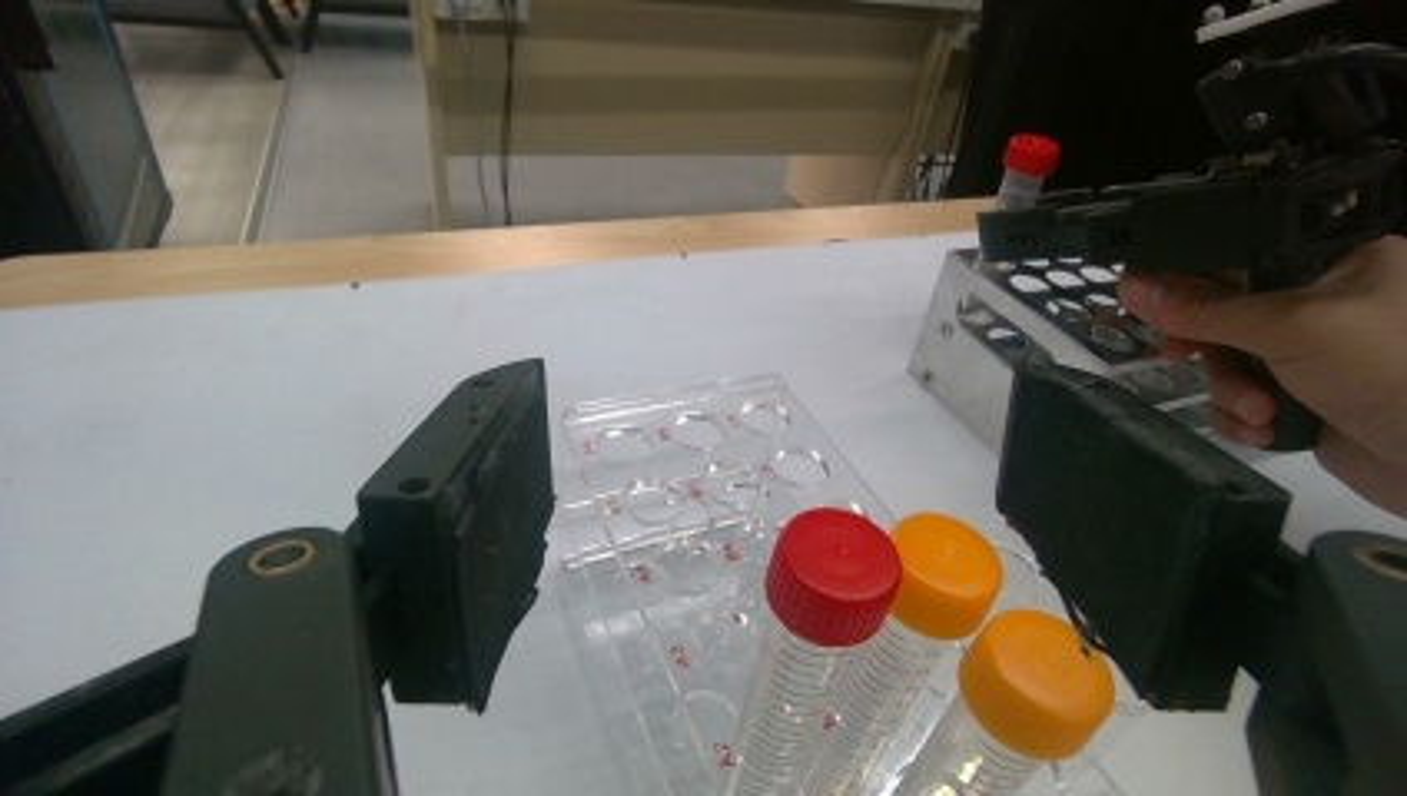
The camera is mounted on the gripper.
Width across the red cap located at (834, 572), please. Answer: Something like 2.0 cm.
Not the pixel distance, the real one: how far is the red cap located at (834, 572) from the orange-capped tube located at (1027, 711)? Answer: It comes to 3.4 cm.
